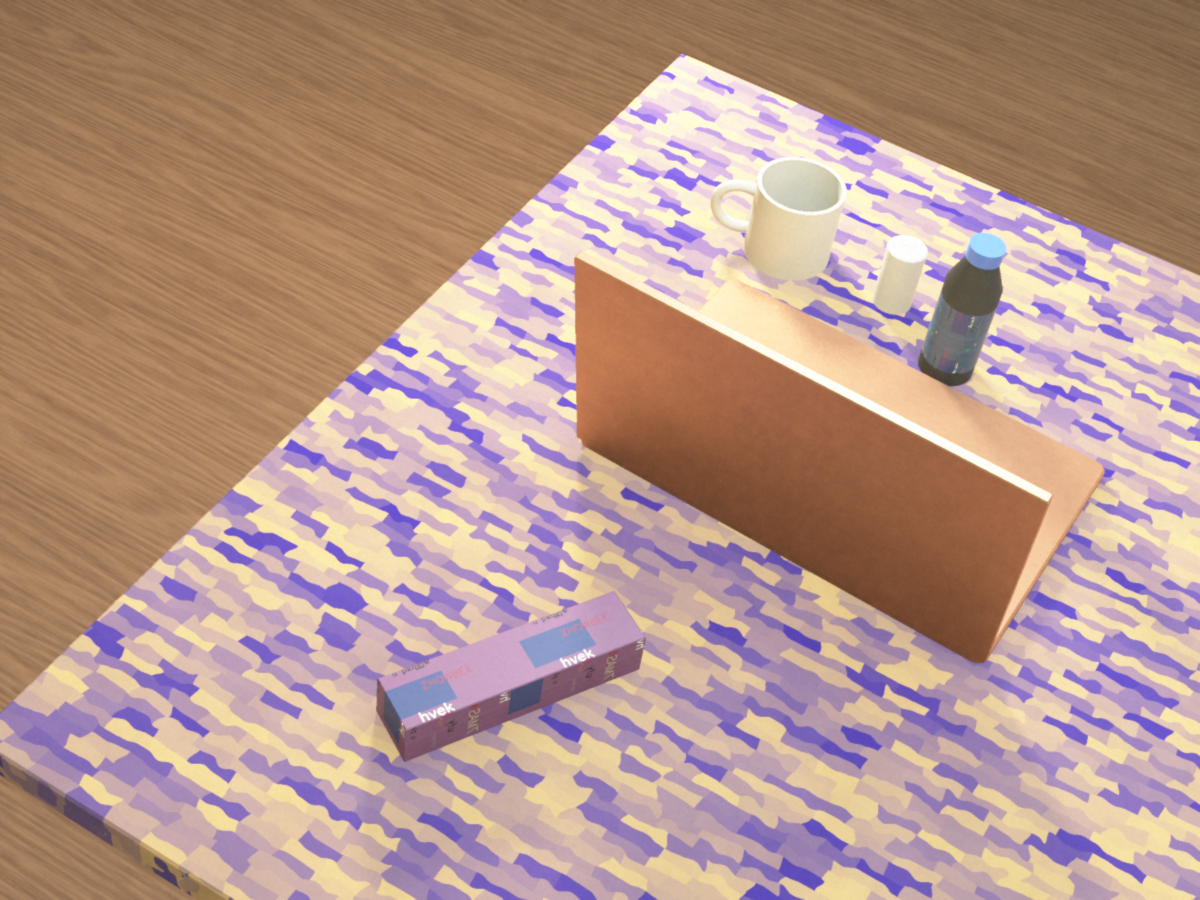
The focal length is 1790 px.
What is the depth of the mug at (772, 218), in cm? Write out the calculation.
Physical size ≈ 10.2 cm
Edges: (759, 269), (788, 158)
Size in the image = sqrt((788 - 759)^2 + (269 - 158)^2) = 115 px
Distance = focal length * physical size / size in the image = 1790 * 10.2 / 115 = 158.8 cm
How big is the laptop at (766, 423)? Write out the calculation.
Physical size ≈ 40.9 cm
Edges: (575, 325), (1045, 567)
Size in the image = sqrt((1045 - 575)^2 + (567 - 325)^2) = 529 px
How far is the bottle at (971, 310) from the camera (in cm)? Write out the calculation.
Physical size ≈ 4.6 cm
Edges: (938, 298), (992, 318)
Size in the image = sqrt((992 - 938)^2 + (318 - 298)^2) = 58 px
Distance = focal length * physical size / size in the image = 1790 * 4.6 / 58 = 142.0 cm
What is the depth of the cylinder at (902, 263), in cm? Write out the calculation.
Physical size ≈ 6.9 cm
Edges: (887, 312), (911, 237)
Size in the image = sqrt((911 - 887)^2 + (312 - 237)^2) = 79 px
Distance = focal length * physical size / size in the image = 1790 * 6.9 / 79 = 156.3 cm
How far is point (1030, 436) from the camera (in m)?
1.463
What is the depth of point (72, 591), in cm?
228.7
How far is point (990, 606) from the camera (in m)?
1.243
